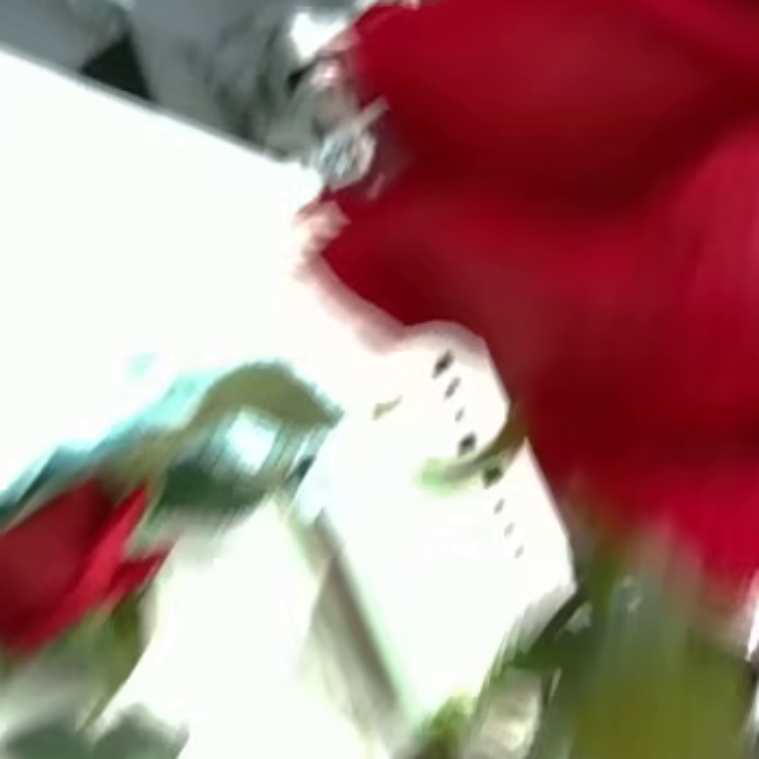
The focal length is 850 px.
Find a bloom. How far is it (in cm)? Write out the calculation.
Location: (39, 576)
Endpoints: (31, 513), (90, 611)
Size in pixels = √((90 - 31)² + (611 - 513)²) = 114 px
Physical size ≈ 4.6 cm
Distance from the camera = focal length · physical size / size in pixels = 850 · 4.6 / 114 = 34.3 cm
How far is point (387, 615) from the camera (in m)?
0.63
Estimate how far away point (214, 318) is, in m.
0.63
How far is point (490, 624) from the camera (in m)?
0.83
